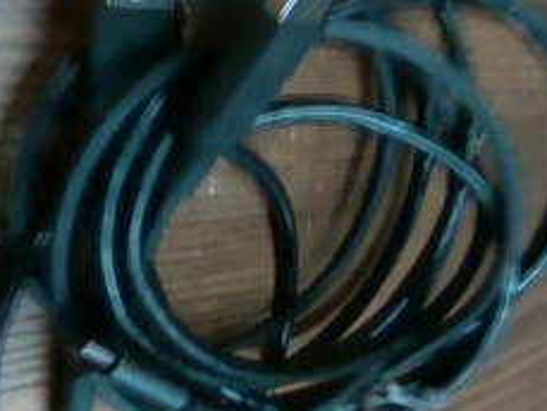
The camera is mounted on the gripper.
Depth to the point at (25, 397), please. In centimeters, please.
Around 17 centimeters

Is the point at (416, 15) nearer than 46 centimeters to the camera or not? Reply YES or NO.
YES

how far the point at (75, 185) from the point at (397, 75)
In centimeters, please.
Around 10 centimeters

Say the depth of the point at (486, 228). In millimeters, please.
Around 233 millimeters

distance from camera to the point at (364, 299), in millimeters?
Around 221 millimeters

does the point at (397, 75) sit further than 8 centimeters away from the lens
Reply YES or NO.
YES

